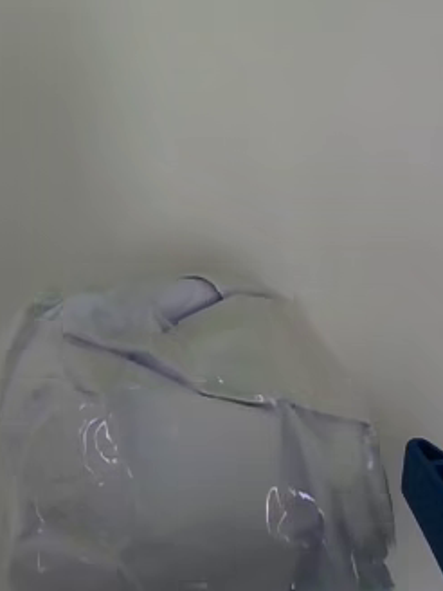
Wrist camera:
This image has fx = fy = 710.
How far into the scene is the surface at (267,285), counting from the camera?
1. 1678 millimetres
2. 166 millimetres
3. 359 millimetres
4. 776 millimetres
2

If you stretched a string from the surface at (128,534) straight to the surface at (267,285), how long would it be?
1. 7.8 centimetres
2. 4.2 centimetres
1

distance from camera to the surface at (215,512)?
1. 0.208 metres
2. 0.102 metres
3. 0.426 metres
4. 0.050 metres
2

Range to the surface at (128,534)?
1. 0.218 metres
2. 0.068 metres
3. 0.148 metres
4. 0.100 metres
4

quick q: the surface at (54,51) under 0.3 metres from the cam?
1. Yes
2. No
1

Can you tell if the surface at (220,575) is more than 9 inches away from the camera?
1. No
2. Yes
1

